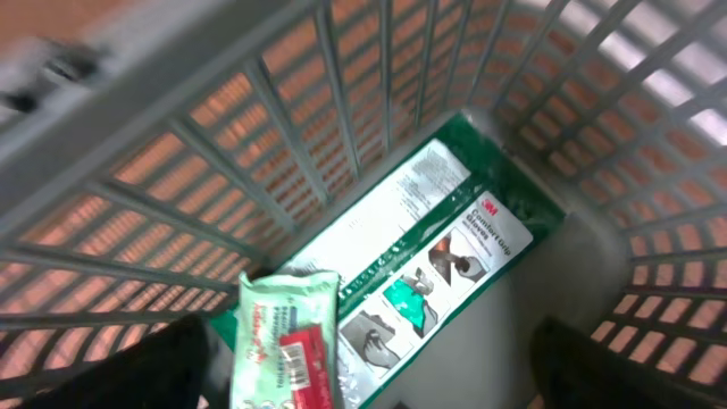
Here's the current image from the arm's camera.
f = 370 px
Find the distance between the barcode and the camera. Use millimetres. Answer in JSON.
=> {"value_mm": 278}
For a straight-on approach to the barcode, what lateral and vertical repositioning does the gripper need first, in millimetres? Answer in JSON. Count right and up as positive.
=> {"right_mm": -55, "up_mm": -153}
